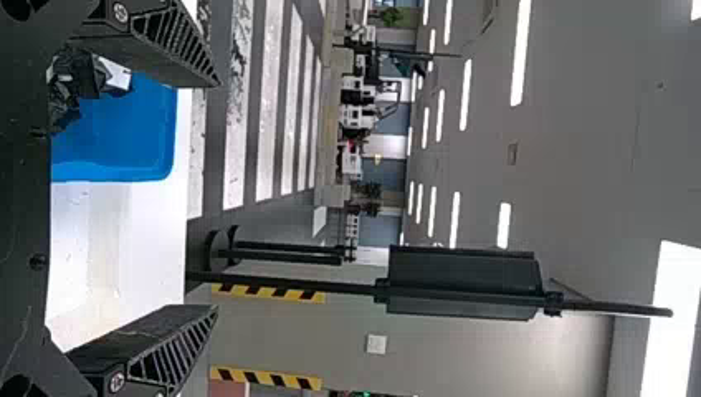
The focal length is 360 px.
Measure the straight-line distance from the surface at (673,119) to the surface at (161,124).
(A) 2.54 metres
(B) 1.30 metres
(A)
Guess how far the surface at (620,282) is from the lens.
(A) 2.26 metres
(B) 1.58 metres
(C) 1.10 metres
(A)
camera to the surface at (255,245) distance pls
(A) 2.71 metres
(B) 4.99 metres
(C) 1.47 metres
(A)
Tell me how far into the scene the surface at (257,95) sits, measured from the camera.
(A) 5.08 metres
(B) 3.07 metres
(B)
